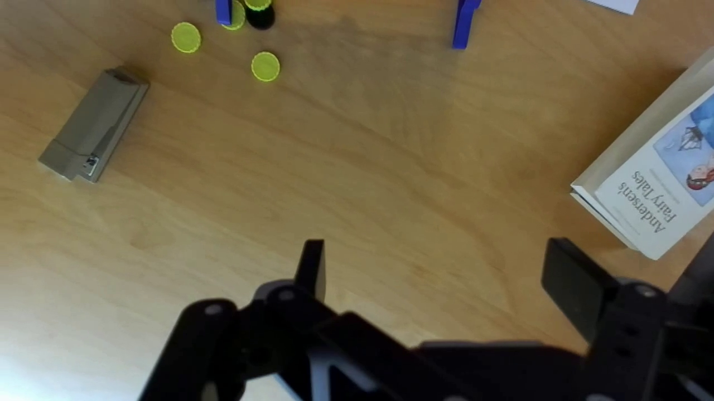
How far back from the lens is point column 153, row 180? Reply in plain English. Point column 153, row 180 appears at a camera distance of 0.497 meters.
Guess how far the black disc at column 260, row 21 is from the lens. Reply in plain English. Along the camera's viewing axis, the black disc at column 260, row 21 is 0.454 meters out.
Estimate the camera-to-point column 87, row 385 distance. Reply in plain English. Point column 87, row 385 sits 0.557 meters from the camera.
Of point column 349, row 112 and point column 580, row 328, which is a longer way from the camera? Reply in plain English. Of point column 349, row 112 and point column 580, row 328, the more distant from the viewpoint is point column 349, row 112.
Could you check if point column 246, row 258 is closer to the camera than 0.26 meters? no
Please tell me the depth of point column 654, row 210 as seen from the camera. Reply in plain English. From the viewpoint of this photo, point column 654, row 210 is 0.447 meters away.
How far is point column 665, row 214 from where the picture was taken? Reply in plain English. The range from the camera to point column 665, row 214 is 0.451 meters.
